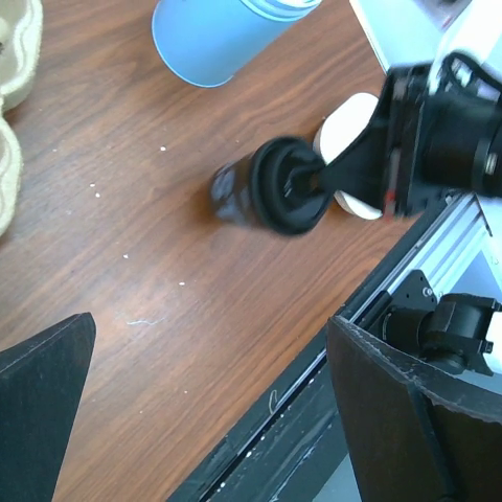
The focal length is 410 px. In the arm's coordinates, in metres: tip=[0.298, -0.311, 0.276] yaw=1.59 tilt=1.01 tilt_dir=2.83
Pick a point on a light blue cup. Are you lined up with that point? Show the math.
Light blue cup: pixel (206, 39)
Where the gripper would land, going straight down: (88, 302)
Error right in the image ~ 0.085 m
Error up in the image ~ 0.239 m
Image right, in the arm's axes = (cos(yaw), sin(yaw)) = (cos(1.59), sin(1.59)) = (-0.019, 1.000)
Image up, in the arm's axes = (-sin(yaw), cos(yaw)) = (-1.000, -0.019)
Move = error right * image right + error up * image up = 0.085 * (-0.019, 1.000) + 0.239 * (-1.000, -0.019) = (-0.241, 0.080) m
Goal = tip + move = (0.298, -0.311) + (-0.241, 0.080) = (0.057, -0.231) m
Distance to move = sqrt((-0.241)**2 + 0.080**2) = 0.254 m
Lined up (within 0.02 m)? 0.254 >= 0.02, so no
